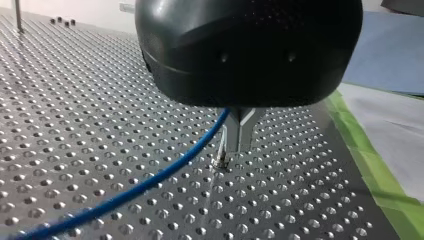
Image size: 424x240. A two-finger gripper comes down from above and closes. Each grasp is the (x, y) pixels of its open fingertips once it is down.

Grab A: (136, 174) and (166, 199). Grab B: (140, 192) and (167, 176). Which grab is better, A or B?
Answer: A

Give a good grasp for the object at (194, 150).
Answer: [[142, 174], [167, 193]]

